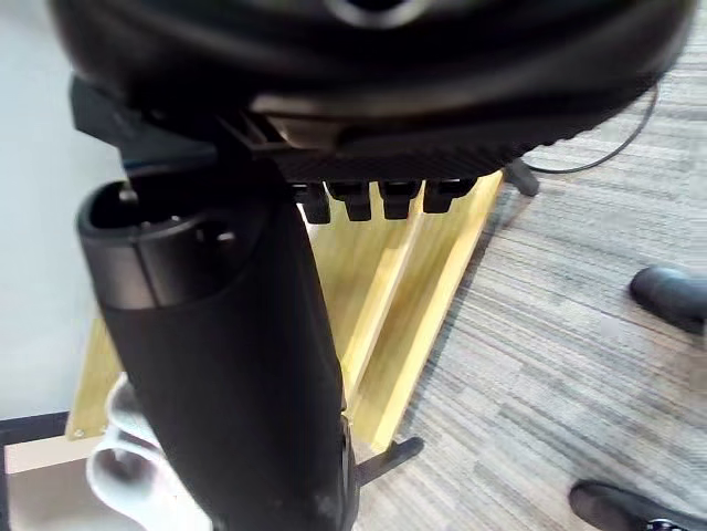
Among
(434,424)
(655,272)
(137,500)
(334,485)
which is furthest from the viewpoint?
(434,424)

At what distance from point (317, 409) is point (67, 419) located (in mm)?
507

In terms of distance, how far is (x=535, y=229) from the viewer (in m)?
0.57

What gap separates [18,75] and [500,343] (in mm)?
691

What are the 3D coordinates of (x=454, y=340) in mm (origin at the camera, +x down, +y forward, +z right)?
(135, 631, 175)

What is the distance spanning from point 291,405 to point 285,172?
1.64 inches

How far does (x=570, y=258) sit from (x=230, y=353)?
597 millimetres

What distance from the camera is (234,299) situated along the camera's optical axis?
1.83 inches

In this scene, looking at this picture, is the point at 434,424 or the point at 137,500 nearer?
the point at 137,500

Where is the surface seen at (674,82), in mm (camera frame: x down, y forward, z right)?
(-270, 468, 449)

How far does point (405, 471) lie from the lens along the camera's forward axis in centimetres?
66.4

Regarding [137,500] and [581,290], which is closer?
[137,500]

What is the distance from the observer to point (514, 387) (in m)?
0.56

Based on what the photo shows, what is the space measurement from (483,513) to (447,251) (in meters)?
0.45

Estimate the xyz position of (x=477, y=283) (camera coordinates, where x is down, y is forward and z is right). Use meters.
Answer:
(0.027, 0.615, 0.213)

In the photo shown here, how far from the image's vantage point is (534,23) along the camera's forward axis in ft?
0.12

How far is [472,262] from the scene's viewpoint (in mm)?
626

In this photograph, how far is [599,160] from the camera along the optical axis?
51.7 cm

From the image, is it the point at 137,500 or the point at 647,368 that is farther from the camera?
the point at 647,368

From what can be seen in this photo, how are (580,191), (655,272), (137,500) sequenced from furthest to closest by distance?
(580,191), (655,272), (137,500)

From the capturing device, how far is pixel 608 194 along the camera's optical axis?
0.51 m

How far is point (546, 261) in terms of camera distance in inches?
21.65

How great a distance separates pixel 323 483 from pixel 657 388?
574 millimetres
